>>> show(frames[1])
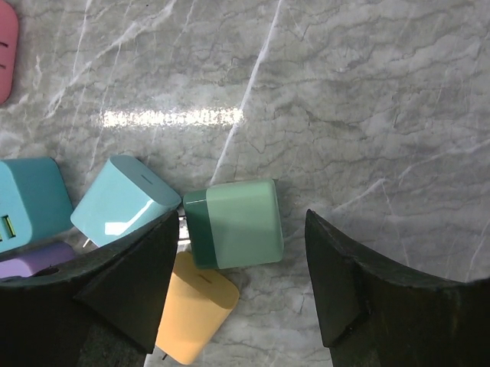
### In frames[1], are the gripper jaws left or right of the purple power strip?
right

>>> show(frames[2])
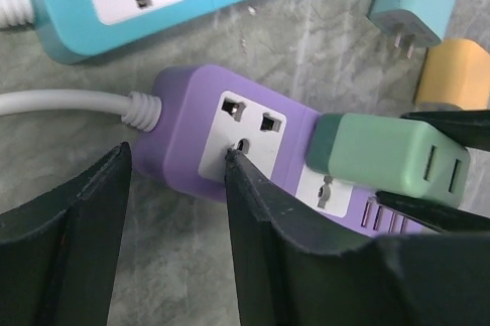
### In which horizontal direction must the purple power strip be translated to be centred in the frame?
right

